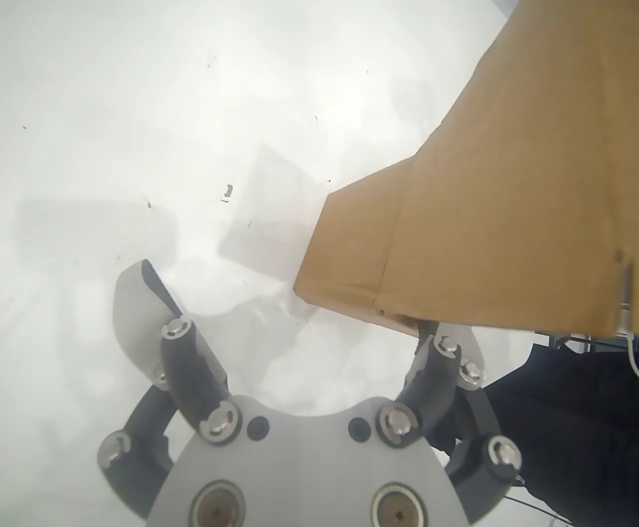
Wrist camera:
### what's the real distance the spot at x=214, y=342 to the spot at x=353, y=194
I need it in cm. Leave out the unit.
12.3

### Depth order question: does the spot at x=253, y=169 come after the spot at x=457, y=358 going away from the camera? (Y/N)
Y

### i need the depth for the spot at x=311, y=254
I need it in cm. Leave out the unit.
16.4

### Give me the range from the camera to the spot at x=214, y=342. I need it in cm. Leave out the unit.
14.3

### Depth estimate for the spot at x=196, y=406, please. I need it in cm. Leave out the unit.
6.4

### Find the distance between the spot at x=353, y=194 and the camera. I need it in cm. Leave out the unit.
14.7

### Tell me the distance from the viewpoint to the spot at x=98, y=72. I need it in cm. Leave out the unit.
11.4

